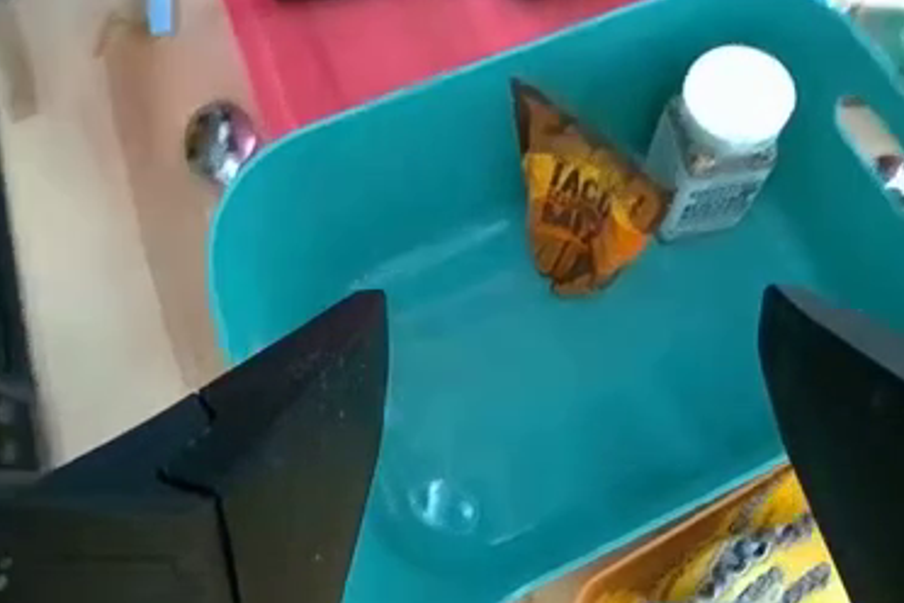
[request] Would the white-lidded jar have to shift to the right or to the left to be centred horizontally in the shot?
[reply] Left
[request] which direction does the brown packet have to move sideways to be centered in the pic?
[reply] Left
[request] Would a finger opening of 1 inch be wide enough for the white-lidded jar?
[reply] Nope
